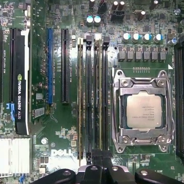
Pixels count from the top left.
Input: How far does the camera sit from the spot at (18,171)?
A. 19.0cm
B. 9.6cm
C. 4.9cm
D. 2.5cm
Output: A.
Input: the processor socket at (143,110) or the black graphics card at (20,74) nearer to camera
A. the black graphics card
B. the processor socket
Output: A.
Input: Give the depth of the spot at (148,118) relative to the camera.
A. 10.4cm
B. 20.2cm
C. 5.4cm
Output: B.
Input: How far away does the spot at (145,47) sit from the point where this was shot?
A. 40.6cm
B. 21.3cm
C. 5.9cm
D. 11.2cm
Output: B.
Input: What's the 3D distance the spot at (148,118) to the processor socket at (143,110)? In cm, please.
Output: 1.1cm
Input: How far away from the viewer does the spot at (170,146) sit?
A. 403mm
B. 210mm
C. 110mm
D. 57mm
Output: B.
